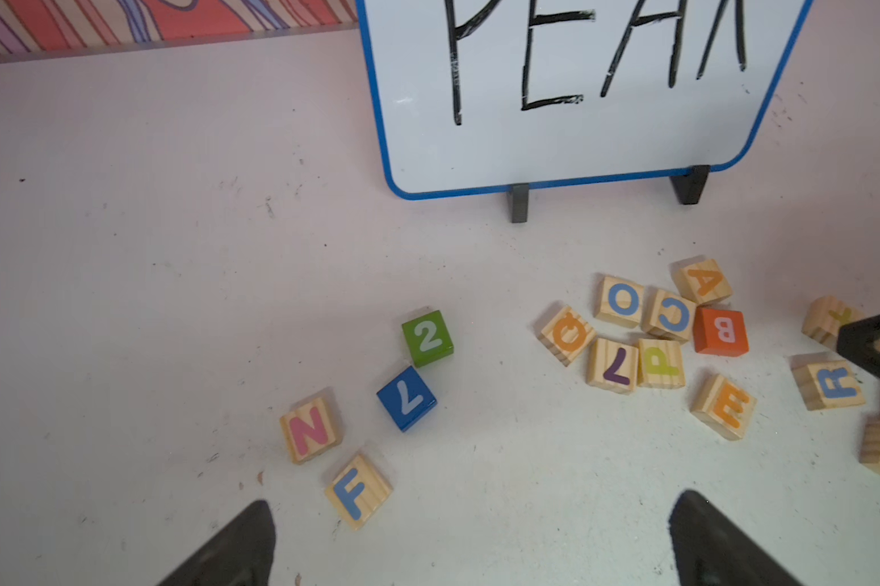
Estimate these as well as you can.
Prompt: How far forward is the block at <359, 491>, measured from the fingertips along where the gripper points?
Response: Approximately 9.6 cm.

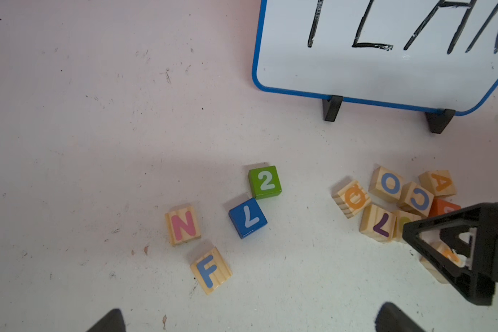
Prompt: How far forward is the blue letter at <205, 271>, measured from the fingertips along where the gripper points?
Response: Approximately 10.3 cm.

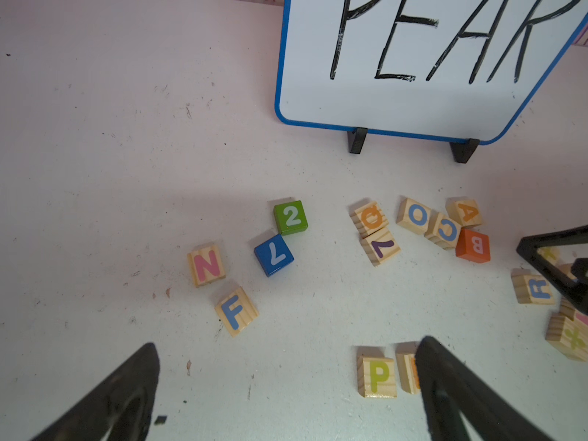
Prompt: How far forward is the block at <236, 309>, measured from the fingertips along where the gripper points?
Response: Approximately 10.0 cm.

